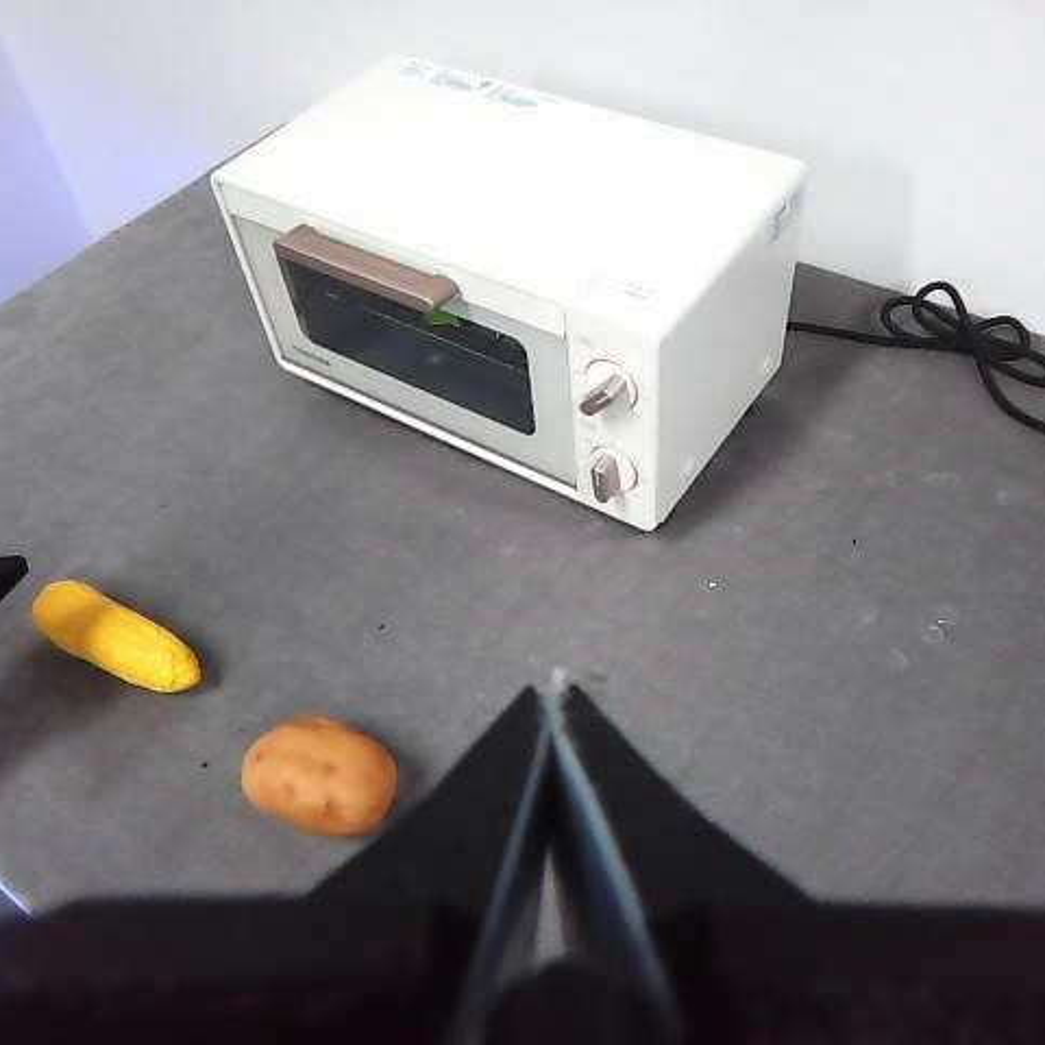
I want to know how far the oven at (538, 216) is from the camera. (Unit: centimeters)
62.8 cm.
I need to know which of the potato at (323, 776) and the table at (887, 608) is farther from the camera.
The table.
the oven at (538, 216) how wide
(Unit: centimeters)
26.4 cm.
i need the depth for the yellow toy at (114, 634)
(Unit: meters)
0.636 m.
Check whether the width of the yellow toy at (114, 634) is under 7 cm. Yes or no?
Yes.
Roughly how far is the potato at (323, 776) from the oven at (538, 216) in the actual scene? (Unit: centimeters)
36.6 cm.
